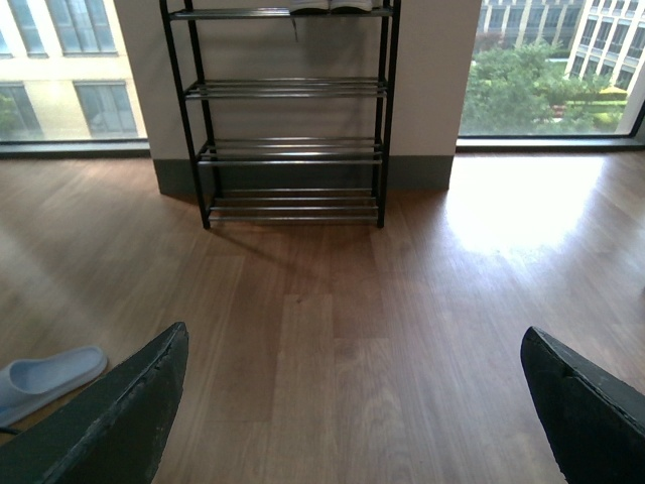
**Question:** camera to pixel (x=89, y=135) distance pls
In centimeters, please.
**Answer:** 157.6 centimeters

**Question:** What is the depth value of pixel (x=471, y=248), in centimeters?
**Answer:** 103.3 centimeters

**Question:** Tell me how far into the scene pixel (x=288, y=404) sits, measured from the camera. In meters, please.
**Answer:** 0.652 meters

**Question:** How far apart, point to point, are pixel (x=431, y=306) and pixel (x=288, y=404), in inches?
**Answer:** 14.6 inches

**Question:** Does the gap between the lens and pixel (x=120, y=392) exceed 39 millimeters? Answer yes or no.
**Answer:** Yes

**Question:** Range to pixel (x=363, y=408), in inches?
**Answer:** 25.4 inches

